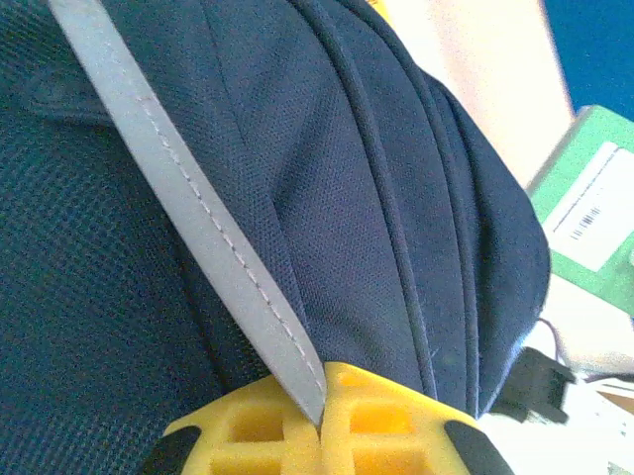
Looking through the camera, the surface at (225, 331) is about 8.0 centimeters away.
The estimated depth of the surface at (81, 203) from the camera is 7.5 centimeters.
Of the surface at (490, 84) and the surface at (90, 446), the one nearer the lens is the surface at (90, 446).
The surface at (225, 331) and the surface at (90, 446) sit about 3.2 centimeters from each other.
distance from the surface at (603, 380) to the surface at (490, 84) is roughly 56.7 centimeters
